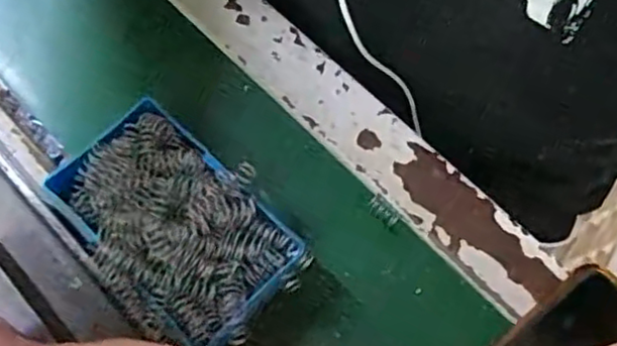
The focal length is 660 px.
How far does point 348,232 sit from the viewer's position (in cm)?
35.0

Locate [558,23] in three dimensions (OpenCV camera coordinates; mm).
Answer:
(103, -62, 272)

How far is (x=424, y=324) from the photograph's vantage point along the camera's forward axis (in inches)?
13.05

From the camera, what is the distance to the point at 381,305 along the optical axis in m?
0.334

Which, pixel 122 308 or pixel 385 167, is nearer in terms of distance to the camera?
pixel 122 308

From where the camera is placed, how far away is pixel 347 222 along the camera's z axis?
35.2 cm

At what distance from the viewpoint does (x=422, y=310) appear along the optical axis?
33.5 cm

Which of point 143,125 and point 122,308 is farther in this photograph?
point 143,125

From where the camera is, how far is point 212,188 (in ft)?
1.016

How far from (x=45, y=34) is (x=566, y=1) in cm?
28.2

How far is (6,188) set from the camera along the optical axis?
0.315 m

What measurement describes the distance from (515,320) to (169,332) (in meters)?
0.164

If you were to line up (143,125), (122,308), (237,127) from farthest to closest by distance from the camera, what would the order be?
(237,127), (143,125), (122,308)

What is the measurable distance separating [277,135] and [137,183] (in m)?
0.088

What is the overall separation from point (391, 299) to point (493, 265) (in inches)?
2.11

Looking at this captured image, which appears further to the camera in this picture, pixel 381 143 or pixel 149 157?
pixel 381 143

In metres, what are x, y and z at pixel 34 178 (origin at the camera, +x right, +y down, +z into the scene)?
(-0.143, 0.003, 0.342)

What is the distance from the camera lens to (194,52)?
0.370 meters

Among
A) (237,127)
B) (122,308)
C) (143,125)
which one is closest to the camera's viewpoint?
(122,308)

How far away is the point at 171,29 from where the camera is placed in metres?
0.375

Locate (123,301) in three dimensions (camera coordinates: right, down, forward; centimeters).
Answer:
(-8.2, 5.7, 29.6)

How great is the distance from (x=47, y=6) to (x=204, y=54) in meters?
0.101

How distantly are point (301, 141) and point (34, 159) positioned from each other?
143mm
